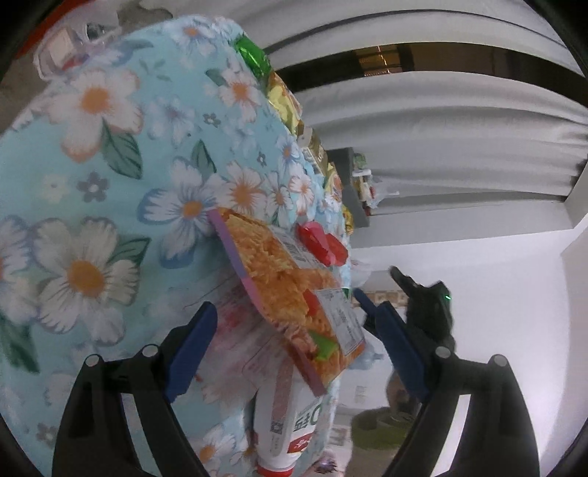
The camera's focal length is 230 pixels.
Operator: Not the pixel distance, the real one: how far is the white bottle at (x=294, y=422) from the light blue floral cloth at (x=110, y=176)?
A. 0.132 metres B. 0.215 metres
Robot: B
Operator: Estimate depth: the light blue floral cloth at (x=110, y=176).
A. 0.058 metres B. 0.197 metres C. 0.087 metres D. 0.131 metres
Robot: C
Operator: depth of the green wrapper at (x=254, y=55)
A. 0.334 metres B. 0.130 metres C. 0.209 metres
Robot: C
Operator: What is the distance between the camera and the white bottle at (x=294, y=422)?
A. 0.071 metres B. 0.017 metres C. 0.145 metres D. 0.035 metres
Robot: C
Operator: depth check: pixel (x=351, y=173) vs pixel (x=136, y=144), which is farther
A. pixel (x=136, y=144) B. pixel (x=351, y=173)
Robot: B
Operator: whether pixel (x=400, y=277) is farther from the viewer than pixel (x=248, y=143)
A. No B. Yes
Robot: B
